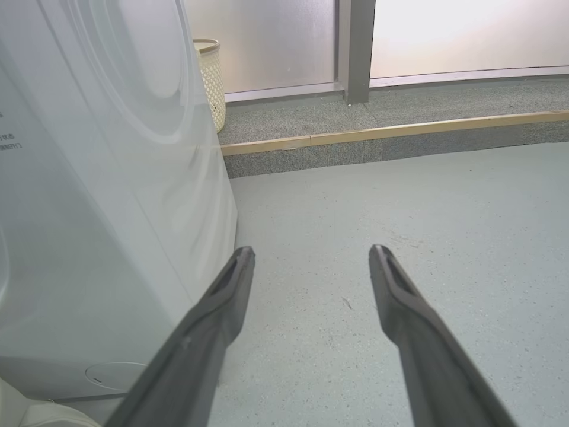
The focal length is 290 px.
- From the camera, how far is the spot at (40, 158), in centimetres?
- 21 centimetres.
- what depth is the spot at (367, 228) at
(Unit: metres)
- 0.75 metres.
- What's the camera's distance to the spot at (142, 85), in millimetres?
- 330 millimetres.
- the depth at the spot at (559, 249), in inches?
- 24 inches.
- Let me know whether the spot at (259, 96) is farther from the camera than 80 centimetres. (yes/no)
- Yes.
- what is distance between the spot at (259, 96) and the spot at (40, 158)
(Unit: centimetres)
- 99 centimetres.
